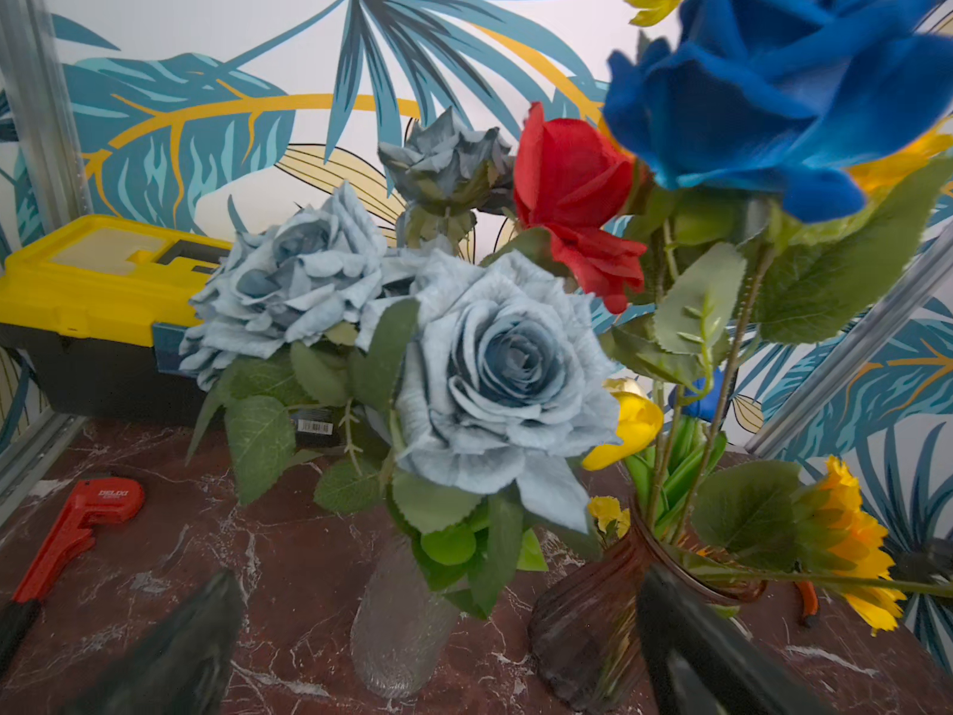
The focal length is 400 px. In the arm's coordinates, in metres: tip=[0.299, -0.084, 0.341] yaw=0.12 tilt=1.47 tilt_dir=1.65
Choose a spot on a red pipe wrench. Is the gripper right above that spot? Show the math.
Red pipe wrench: pixel (70, 525)
Where the gripper would land: below the image
Error right in the image ≈ -0.251 m
Error up in the image ≈ 0.178 m
Image right, in the arm's axes = (cos(yaw), sin(yaw)) = (cos(0.12), sin(0.12)) = (0.993, 0.120)
Image up, in the arm's axes = (-sin(yaw), cos(yaw)) = (-0.120, 0.993)
Move = error right · image right + error up · image up = -0.251 · (0.993, 0.120) + 0.178 · (-0.120, 0.993) = (-0.271, 0.147) m
Target = tip + move = (0.299, -0.084) + (-0.271, 0.147) = (0.028, 0.063) m
Length of the move = √((-0.271)² + 0.147²) = 0.308 m
Lined up (within 0.02 m)? 0.308 ≥ 0.02, so no
